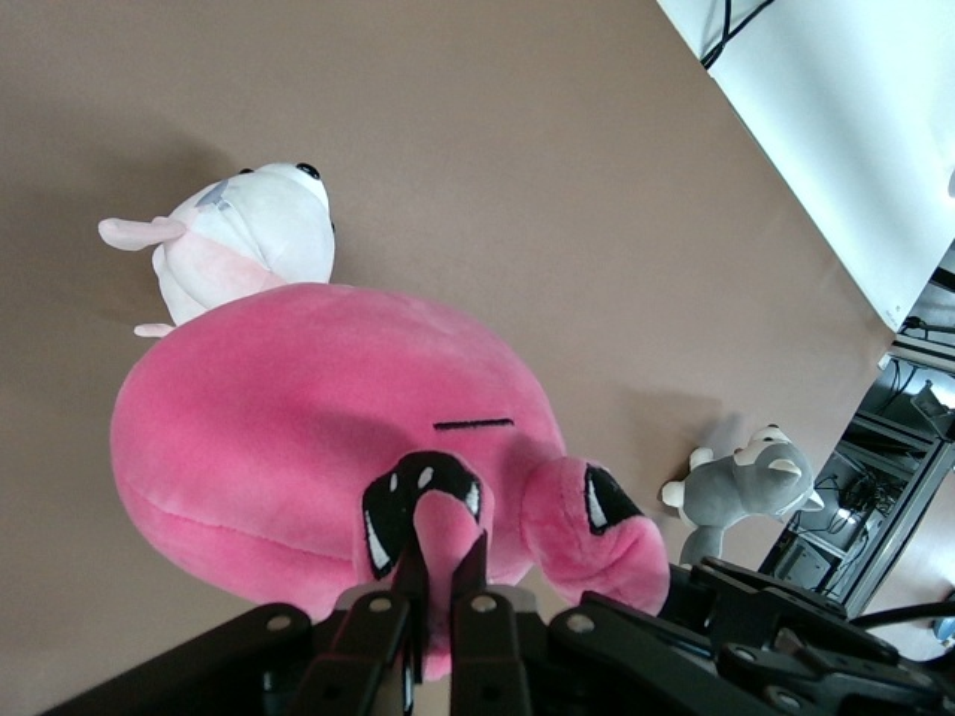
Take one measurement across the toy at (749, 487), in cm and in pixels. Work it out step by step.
Physical size: about 18.9 cm
Opposite edges: (679, 512), (808, 467)
Size in the image = sqrt((808 - 679)^2 + (512 - 467)^2) = 137 px
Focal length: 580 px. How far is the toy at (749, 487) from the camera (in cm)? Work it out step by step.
Depth = focal length * physical size / size in the image = 580 * 18.9 / 137 = 80.0 cm
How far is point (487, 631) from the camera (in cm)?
10.8
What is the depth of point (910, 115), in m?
0.899
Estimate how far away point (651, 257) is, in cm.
72.5
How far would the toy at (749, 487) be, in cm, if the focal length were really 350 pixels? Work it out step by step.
Depth = focal length * physical size / size in the image = 350 * 18.9 / 137 = 48.3 cm
